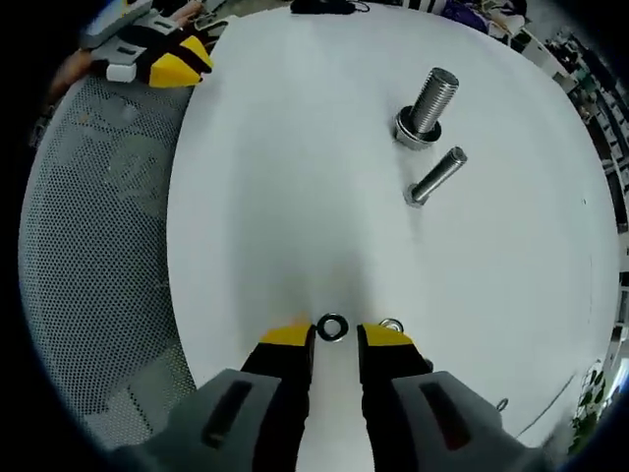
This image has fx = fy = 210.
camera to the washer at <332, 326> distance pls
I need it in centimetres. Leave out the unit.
12.3
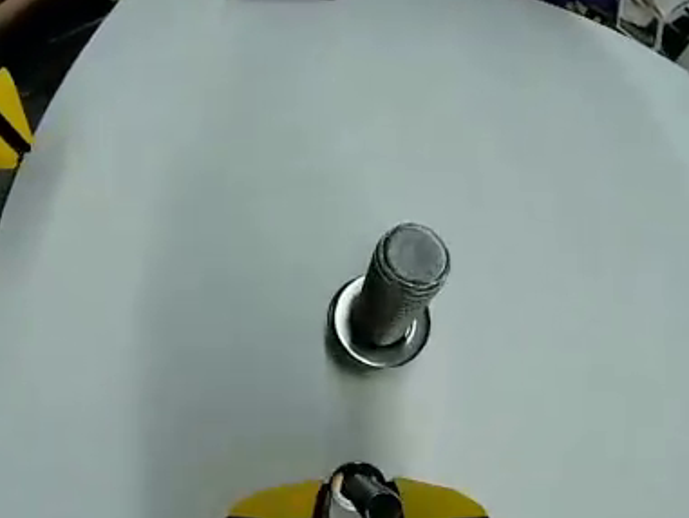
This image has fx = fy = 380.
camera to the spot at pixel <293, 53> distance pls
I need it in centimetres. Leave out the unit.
23.8
